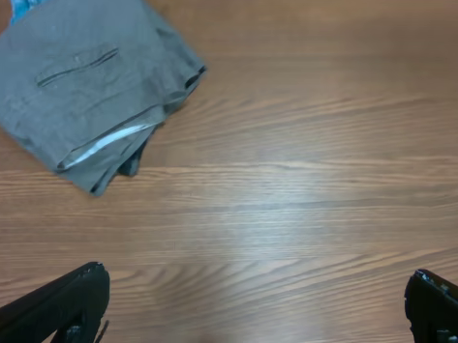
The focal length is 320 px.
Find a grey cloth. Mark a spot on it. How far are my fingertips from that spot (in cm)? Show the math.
Where the fingertips would meet: pixel (256, 280), depth ~ 9.5 cm
Grey cloth: pixel (89, 71), depth ~ 47.4 cm
Forward = object depth - fingertip depth = 47.4 - 9.5 = 37.9 cm
Right of the fingertips ~ -25.8 cm
Down from the fingertips ~ -18.4 cm
Total distance = sqrt(forward**2 + right**2 + down**2) = sqrt(37.9**2 + (-25.8)**2 + (-18.4)**2) = 49.4 cm
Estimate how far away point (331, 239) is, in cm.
51.8
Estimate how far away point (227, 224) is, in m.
0.51
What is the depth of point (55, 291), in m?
0.07
